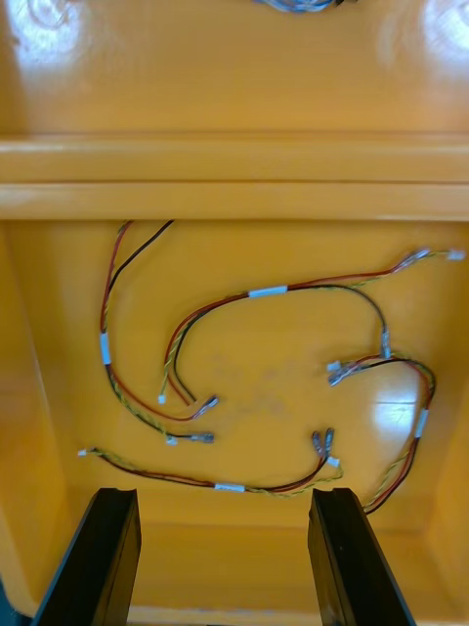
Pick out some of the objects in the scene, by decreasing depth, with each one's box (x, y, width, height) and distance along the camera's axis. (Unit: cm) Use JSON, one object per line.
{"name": "wire harness", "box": [256, 0, 85, 14], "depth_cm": 18.2}
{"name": "yellow plastic bin", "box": [0, 0, 469, 626], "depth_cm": 15.1}

